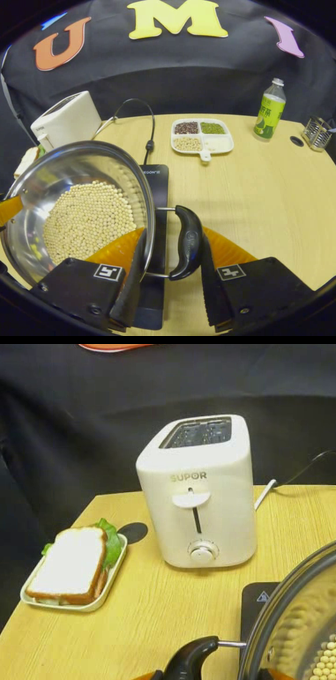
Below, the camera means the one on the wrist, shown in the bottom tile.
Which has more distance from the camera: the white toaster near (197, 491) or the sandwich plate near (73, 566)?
The sandwich plate
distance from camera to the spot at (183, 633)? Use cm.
26.5 cm
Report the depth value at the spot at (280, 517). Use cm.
42.1 cm
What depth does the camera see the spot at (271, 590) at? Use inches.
9.4 in
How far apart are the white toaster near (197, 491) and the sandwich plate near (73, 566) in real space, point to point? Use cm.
18.7 cm
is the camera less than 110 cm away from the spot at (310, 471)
Yes
